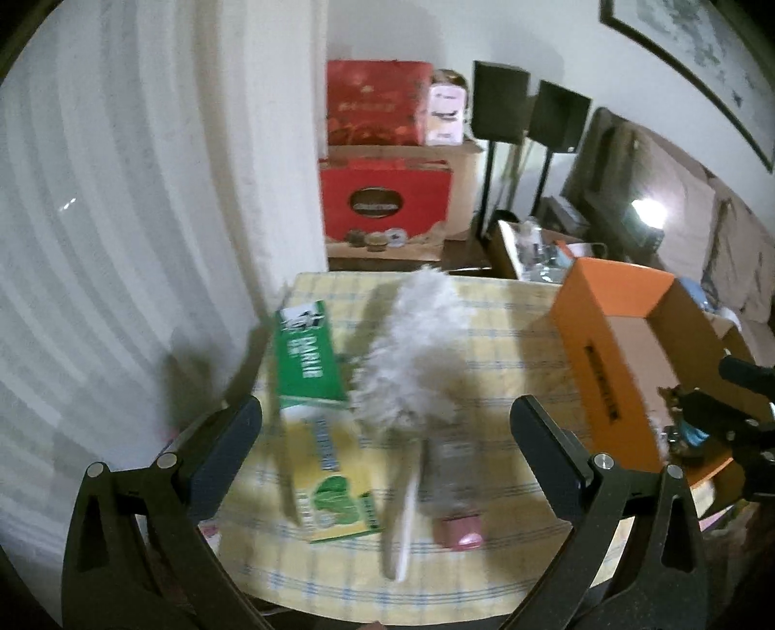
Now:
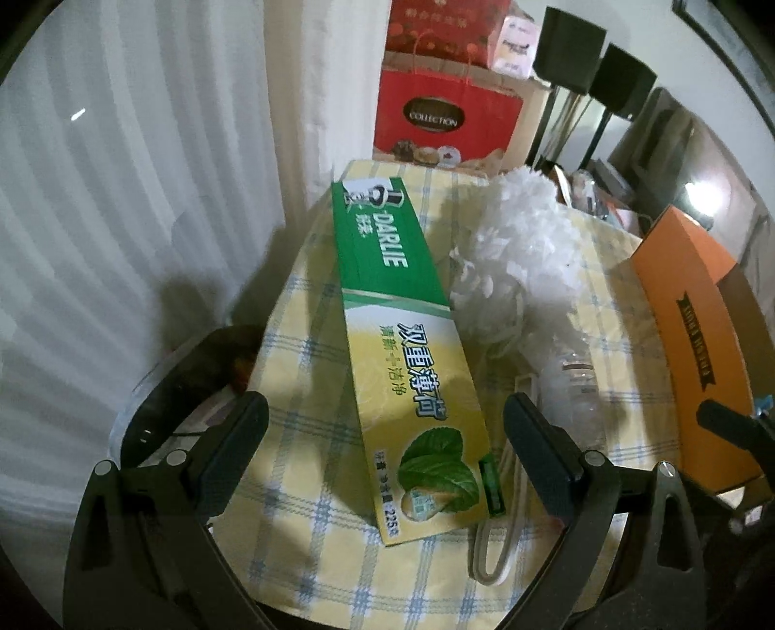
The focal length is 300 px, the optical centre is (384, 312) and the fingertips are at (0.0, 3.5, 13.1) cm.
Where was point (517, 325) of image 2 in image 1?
[393, 409]
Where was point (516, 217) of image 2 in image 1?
[399, 325]
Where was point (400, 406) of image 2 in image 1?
[312, 464]
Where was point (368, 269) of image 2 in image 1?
[294, 381]
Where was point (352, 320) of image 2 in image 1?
[285, 415]
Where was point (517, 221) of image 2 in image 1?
[398, 330]
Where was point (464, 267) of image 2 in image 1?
[357, 372]
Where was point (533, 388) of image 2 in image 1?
[418, 448]
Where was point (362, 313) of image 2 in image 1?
[290, 411]
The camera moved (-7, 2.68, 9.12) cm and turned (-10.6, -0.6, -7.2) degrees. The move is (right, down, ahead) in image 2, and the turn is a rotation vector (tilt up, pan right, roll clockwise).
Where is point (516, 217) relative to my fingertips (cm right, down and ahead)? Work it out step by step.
Match in image 1: (399, 325)
Lens distortion: too large to triangulate
Depth by eye ≈ 17.9 cm
Right of the camera ≈ 8.7 cm
Down from the camera ≈ -6.4 cm
From the fingertips = (right, down, depth) - fingertips = (8.7, -6.4, 17.9) - (0.0, 3.5, 13.1) = (8.7, -9.9, 4.8) cm
If I closed now, would that point be between the fingertips? no
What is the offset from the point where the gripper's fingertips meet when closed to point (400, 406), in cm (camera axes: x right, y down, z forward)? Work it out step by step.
Match in image 1: (312, 464)
Lens distortion: too large to triangulate
Depth by eye ≈ 12.5 cm
Right of the camera ≈ 0.7 cm
Down from the camera ≈ 4.1 cm
From the fingertips = (right, down, depth) - fingertips = (0.7, 4.1, 12.5) - (0.0, 3.5, 13.1) = (0.7, 0.6, -0.6) cm
If I closed now, would that point be between the fingertips? yes
